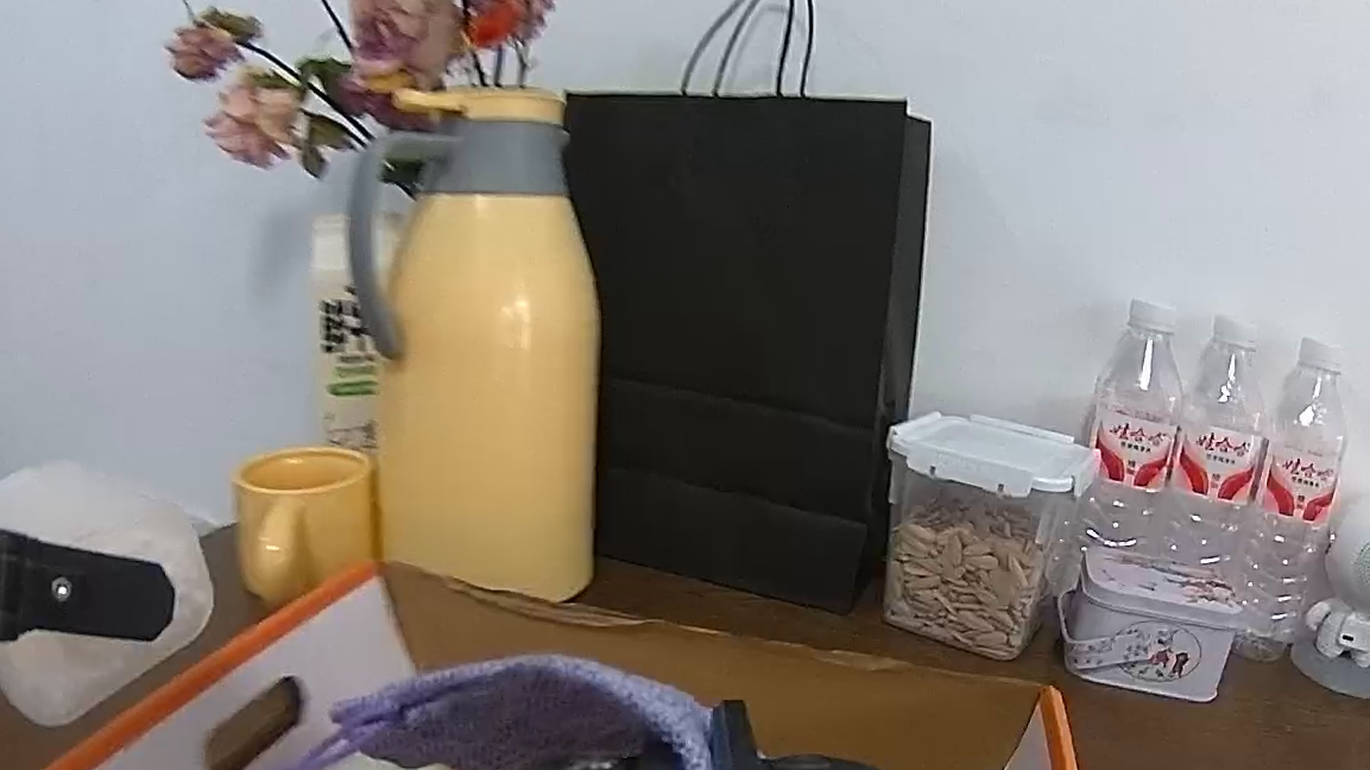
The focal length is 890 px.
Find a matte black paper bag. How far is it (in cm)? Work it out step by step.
Position in the image: (755, 321)
Edge pixels: (732, 588), (749, 97)
Size in the image = √((749 − 732)² + (588 − 97)²) = 491 px
True size ≈ 32.5 cm
Depth = focal length × true size ÷ size in the image = 890 × 32.5 ÷ 491 = 58.9 cm
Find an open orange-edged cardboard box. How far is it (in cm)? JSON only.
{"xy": [220, 725], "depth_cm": 30.9}
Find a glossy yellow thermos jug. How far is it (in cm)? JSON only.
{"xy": [493, 392], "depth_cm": 48.5}
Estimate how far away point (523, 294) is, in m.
0.476
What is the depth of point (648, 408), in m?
0.600
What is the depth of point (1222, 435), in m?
0.507
